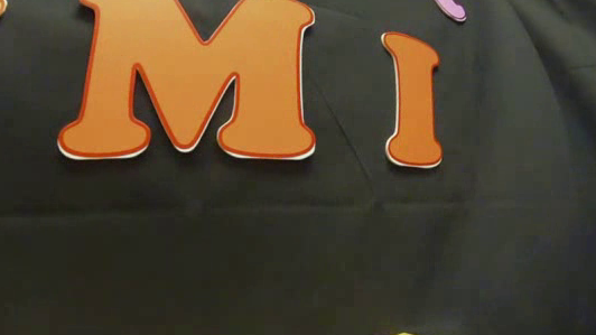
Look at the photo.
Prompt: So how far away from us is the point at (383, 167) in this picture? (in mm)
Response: About 634 mm.

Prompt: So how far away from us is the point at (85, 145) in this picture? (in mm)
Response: About 382 mm.

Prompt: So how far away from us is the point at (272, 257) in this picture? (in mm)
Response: About 498 mm.

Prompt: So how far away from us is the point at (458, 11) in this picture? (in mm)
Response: About 826 mm.

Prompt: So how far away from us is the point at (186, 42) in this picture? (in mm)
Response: About 464 mm.

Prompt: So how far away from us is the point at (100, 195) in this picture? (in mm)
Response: About 386 mm.

